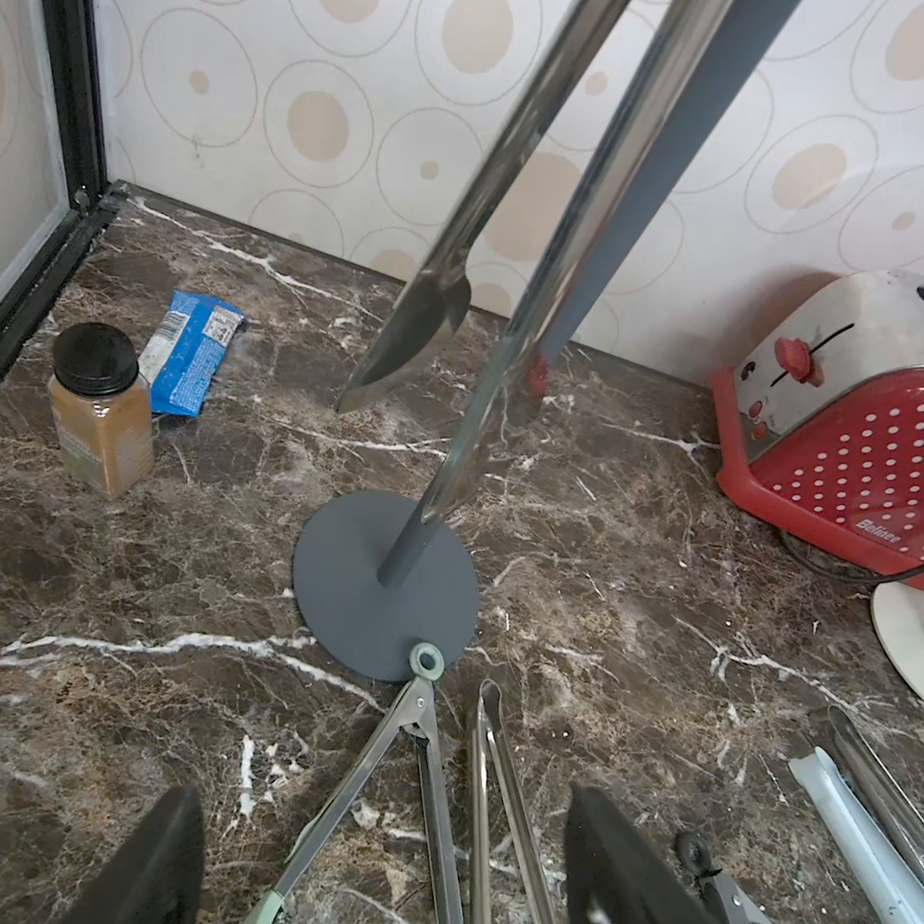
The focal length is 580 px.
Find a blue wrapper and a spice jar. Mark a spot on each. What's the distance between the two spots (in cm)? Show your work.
Blue wrapper: pixel (184, 351), depth ~ 46.0 cm
Spice jar: pixel (97, 388), depth ~ 31.6 cm
Offset across the image ~ 5.0 cm
Depth offset = 46.0 - 31.6 = 14.4 cm
Distance = sqrt(offset across the image**2 + depth offset**2) = sqrt(5.0**2 + 14.4**2) = 15.2 cm
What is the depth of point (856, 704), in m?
0.492
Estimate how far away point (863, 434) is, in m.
0.483
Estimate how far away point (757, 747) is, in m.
0.440
